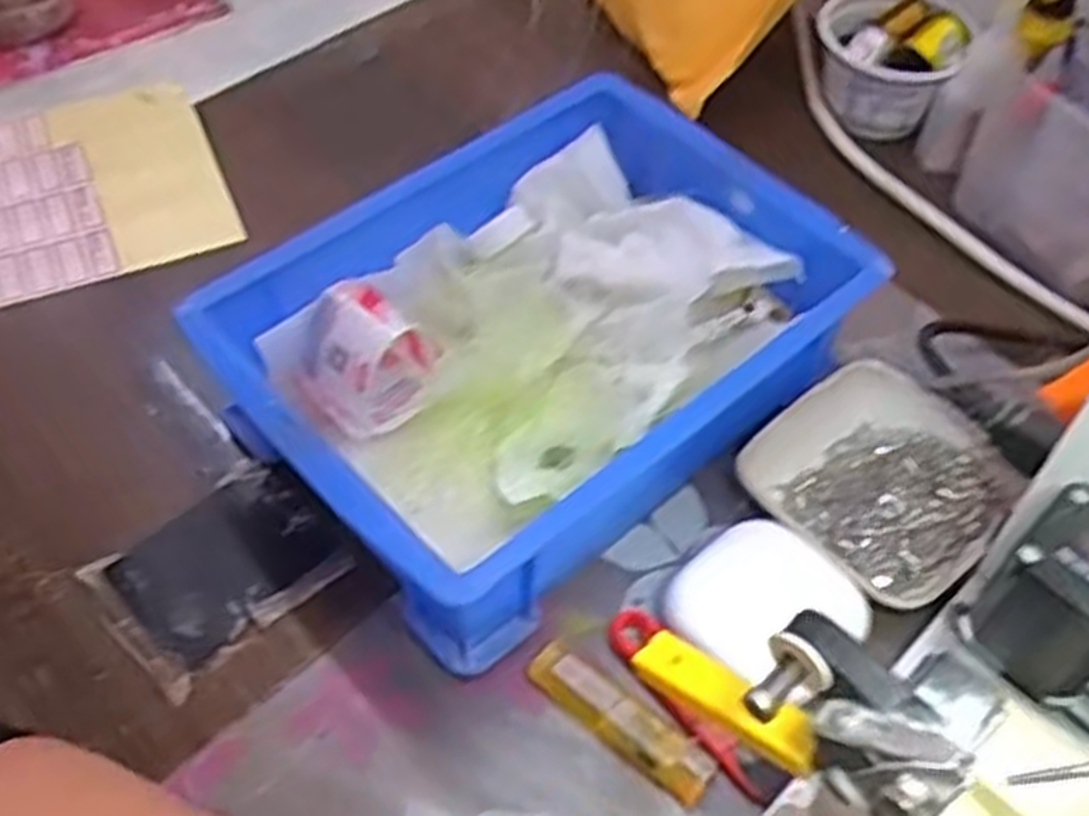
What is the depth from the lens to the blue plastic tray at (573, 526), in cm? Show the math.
Edge pixels: (411, 630), (883, 253)
True size across the view: about 25.9 cm
Size in the image = sqrt((883 - 411)^2 + (630 - 253)^2) = 604 px
Focal length: about 1120 px
Depth = focal length * true size / size in the image = 1120 * 25.9 / 604 = 48.0 cm
